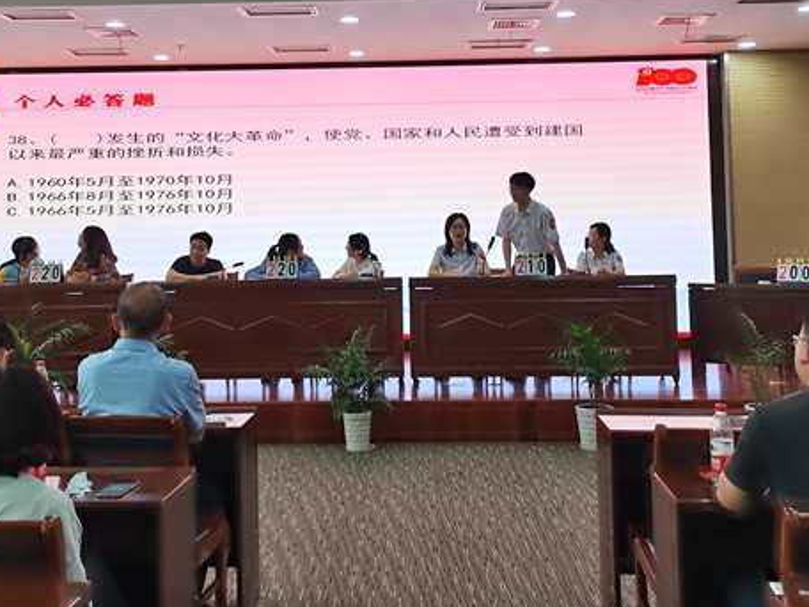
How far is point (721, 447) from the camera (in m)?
3.030
